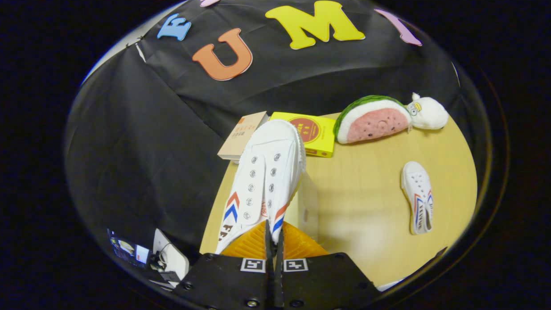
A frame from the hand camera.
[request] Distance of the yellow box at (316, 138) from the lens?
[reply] I'd say 0.483 m.
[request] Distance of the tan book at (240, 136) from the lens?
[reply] I'd say 0.620 m.
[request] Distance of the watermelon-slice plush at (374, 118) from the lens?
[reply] I'd say 0.359 m.
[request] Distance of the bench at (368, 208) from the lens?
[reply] I'd say 0.308 m.
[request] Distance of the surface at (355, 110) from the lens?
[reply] I'd say 0.385 m.
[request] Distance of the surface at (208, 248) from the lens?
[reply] I'd say 0.412 m.
